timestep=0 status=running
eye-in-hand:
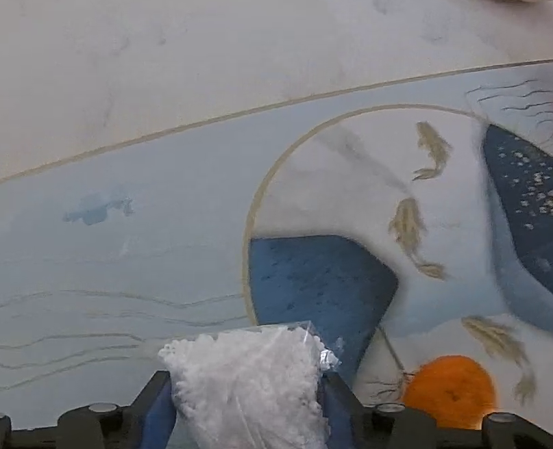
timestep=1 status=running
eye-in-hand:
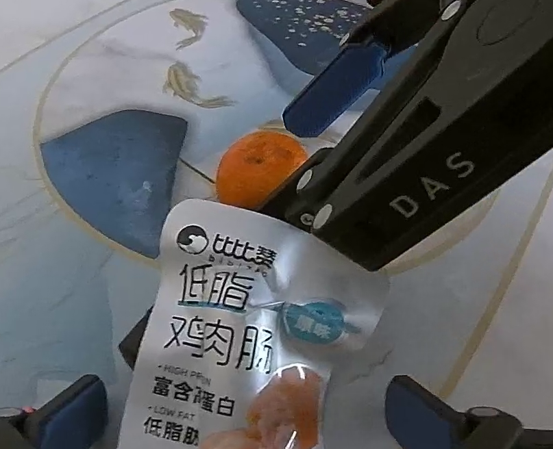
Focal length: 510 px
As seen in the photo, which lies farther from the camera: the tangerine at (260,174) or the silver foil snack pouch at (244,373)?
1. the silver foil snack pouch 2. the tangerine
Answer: 2.
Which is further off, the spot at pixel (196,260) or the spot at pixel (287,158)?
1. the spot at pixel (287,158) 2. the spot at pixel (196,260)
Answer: 1.
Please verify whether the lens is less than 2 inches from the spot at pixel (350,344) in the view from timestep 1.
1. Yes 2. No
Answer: 2.
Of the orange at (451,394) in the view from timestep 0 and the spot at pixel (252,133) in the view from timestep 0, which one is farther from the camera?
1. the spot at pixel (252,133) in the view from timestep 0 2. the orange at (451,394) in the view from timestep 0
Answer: 1.
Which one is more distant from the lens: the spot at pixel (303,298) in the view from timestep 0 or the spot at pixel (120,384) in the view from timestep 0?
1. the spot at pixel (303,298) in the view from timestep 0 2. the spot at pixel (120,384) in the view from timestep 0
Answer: 1.
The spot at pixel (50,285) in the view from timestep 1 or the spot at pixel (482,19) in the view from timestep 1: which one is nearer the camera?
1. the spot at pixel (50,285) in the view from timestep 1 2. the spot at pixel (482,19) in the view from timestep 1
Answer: 2.
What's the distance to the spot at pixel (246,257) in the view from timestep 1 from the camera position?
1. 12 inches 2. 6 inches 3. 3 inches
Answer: 2.
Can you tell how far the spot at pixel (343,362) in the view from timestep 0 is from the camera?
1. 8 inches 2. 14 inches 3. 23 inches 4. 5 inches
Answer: 1.
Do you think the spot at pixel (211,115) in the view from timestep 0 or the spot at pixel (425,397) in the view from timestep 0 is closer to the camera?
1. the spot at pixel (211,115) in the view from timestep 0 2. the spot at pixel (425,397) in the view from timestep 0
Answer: 2.
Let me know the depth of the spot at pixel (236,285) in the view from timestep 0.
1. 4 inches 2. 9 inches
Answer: 2.
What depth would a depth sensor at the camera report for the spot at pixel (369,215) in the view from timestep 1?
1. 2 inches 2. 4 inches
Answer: 2.
